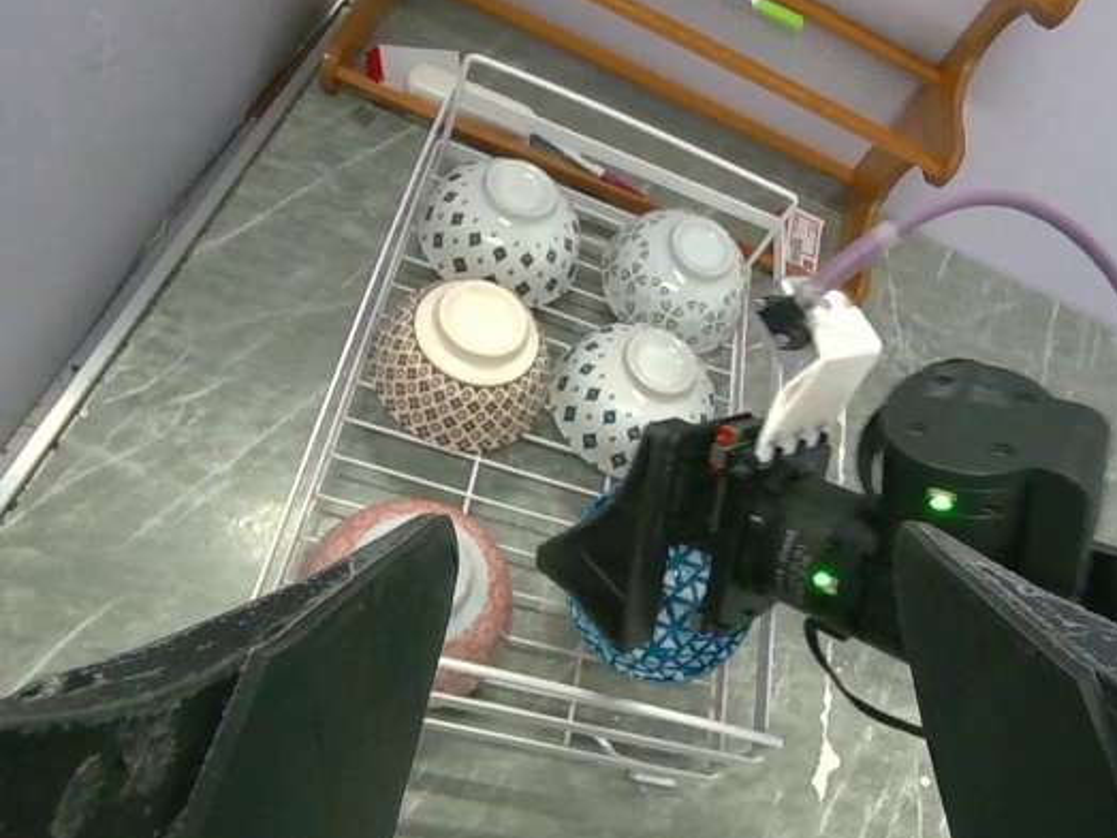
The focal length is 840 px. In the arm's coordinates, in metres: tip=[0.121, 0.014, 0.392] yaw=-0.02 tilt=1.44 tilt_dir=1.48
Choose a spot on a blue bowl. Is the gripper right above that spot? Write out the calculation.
Blue bowl: at (675, 655)
Spot straight below the gripper: (392, 804)
Error right in the image ≈ 0.116 m
Error up in the image ≈ 0.065 m
Image right, in the arm's axes = (cos(yaw), sin(yaw)) = (cos(-0.02), sin(-0.02)) = (1.000, -0.020)
Image up, in the arm's axes = (-sin(yaw), cos(yaw)) = (0.020, 1.000)
Move = error right × image right + error up × image up = 0.116 × (1.000, -0.020) + 0.065 × (0.020, 1.000) = (0.117, 0.063) m
Goal = tip + move = (0.121, 0.014) + (0.117, 0.063) = (0.238, 0.077) m
Length of the move = √(0.117² + 0.063²) = 0.133 m
Lined up (within 0.02 m)? 0.133 ≥ 0.02, so no
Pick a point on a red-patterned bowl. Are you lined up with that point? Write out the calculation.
Red-patterned bowl: at (481, 601)
Spot straight below the gripper: (392, 804)
Error right in the image ≈ 0.016 m
Error up in the image ≈ 0.087 m
Image right, in the arm's axes = (cos(yaw), sin(yaw)) = (cos(-0.02), sin(-0.02)) = (1.000, -0.020)
Image up, in the arm's axes = (-sin(yaw), cos(yaw)) = (0.020, 1.000)
Move = error right × image right + error up × image up = 0.016 × (1.000, -0.020) + 0.087 × (0.020, 1.000) = (0.018, 0.087) m
Goal = tip + move = (0.121, 0.014) + (0.018, 0.087) = (0.139, 0.101) m
Length of the move = √(0.018² + 0.087²) = 0.089 m
Lined up (within 0.02 m)? 0.089 ≥ 0.02, so no
